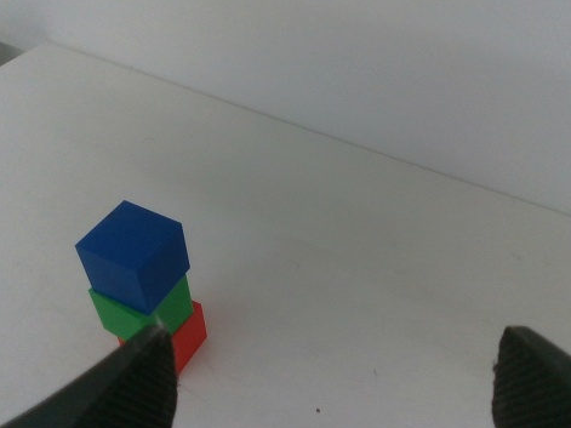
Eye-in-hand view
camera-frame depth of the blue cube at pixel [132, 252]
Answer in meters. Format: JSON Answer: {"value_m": 0.376}
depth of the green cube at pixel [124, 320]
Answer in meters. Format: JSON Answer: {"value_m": 0.418}
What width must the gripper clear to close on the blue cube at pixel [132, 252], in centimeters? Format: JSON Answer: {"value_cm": 6.9}
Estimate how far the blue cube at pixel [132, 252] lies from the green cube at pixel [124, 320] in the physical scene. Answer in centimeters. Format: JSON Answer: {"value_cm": 7.2}
